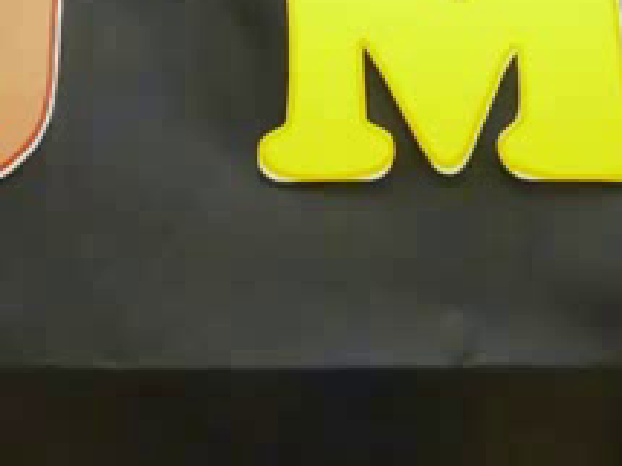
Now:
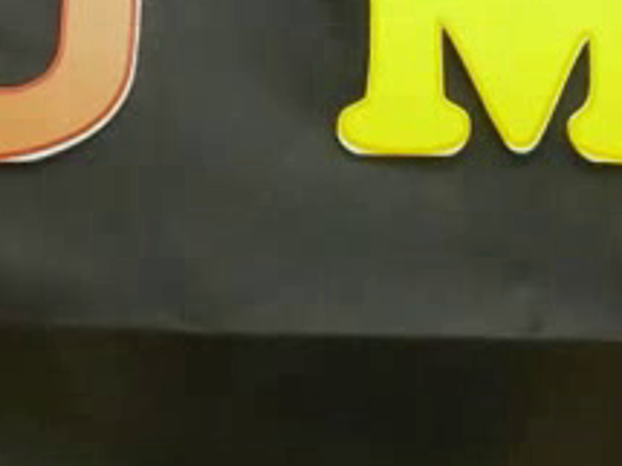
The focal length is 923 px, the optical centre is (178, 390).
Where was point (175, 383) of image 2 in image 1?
[99, 418]
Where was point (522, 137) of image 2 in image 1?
[449, 157]
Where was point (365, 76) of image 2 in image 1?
[286, 101]
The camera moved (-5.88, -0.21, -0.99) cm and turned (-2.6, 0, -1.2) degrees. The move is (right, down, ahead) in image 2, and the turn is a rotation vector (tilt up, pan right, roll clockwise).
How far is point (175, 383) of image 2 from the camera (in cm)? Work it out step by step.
Match in image 1: (99, 418)
Lens distortion: small
With the camera's turn undone = (99, 418) rotated by (2.6, 0, 1.2) degrees = (99, 374)
Disparity in x = 99 - 175 = -76 px
Pixels from centre = 99 - 178 = -79 px
Depth = (focal length · move right - pixels from centre · move ahead) / disparity = (923 · (-5.88) - (-79) · (-0.99)) / (-76) = (-5427.24 - 78.21) / (-76) = -5505.45 / (-76) = 72.4 cm
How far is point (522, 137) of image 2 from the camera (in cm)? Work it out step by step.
Match in image 1: (449, 157)
Lens distortion: too large to triangulate
Estimated depth ≈ 68.1 cm
